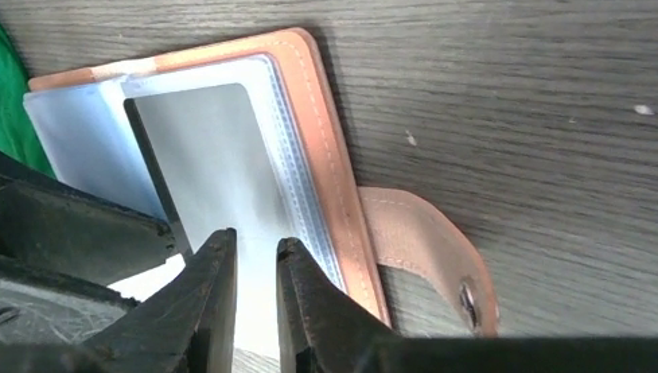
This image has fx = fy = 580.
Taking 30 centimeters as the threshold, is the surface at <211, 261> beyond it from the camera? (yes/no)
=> no
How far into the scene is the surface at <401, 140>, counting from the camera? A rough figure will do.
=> 13 centimeters
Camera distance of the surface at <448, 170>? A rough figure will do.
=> 13 centimeters
